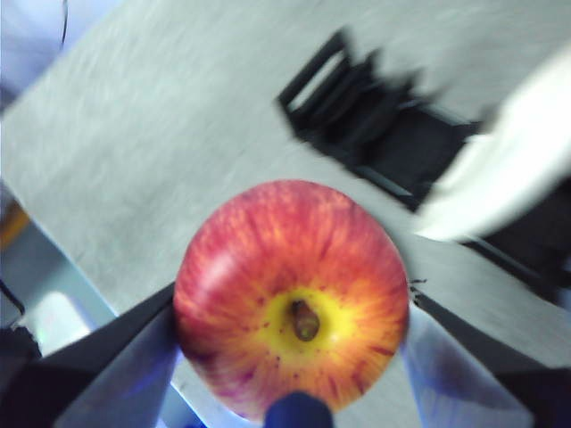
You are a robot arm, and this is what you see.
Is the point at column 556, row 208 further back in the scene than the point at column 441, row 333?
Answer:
yes
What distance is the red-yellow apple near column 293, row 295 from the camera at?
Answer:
4.2 inches
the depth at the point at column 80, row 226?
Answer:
21.1 inches
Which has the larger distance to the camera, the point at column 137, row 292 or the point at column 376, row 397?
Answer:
the point at column 137, row 292
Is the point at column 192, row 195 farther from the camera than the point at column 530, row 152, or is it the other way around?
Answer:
the point at column 192, row 195
